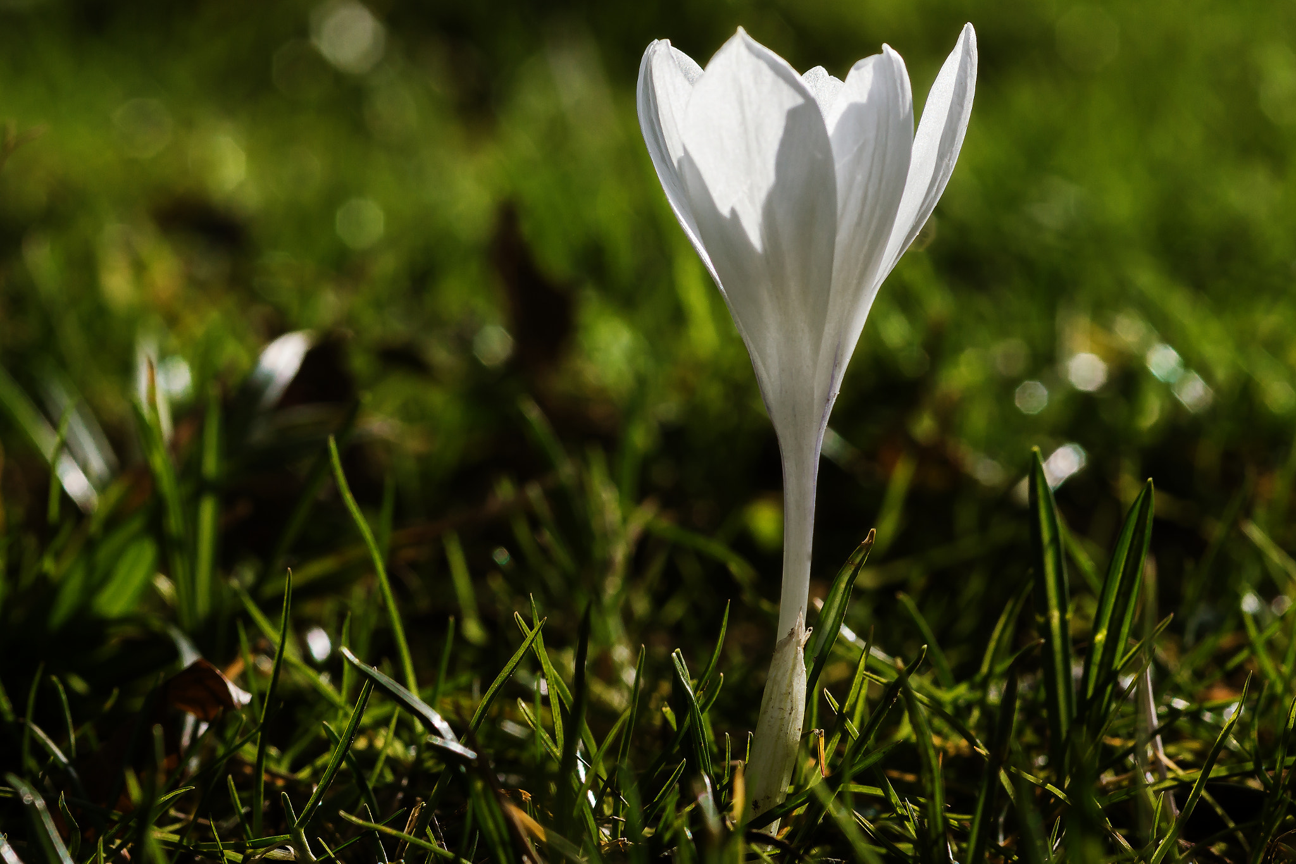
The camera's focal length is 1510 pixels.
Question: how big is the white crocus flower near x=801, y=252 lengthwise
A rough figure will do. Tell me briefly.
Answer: Roughly 9 cm at its longest.

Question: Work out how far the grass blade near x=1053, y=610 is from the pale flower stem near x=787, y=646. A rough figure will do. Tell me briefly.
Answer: Around 4 cm.

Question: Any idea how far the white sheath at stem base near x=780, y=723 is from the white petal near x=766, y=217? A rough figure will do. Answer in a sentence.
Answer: It comes to 6 cm.

